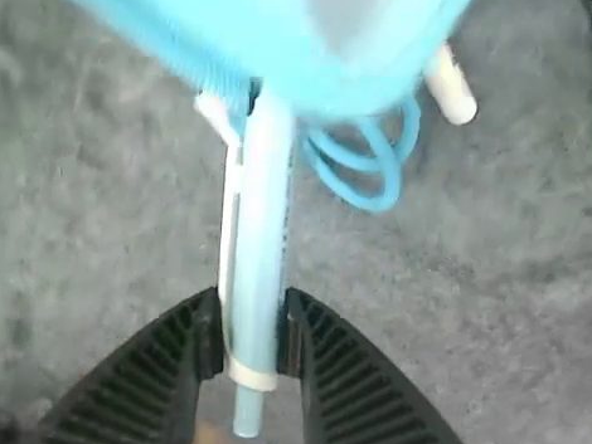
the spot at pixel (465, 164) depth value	0.218 m
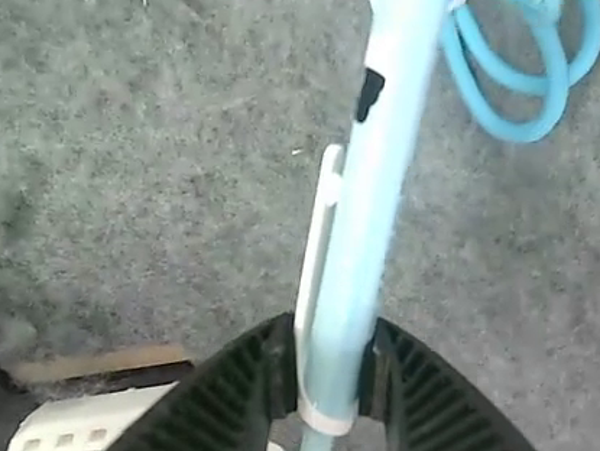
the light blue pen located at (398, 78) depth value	0.108 m
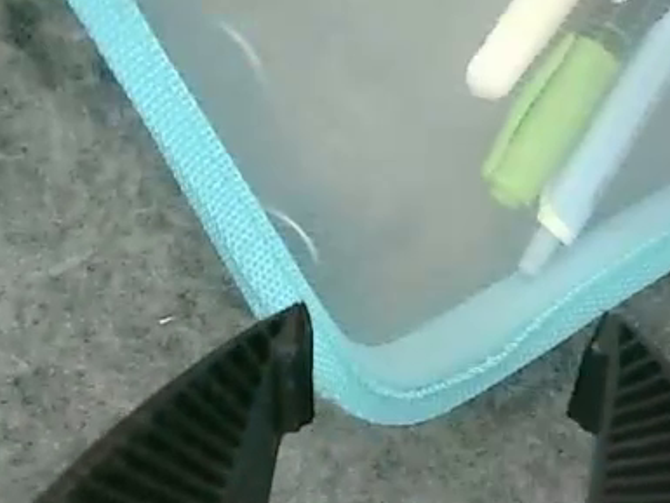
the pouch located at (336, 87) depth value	0.177 m
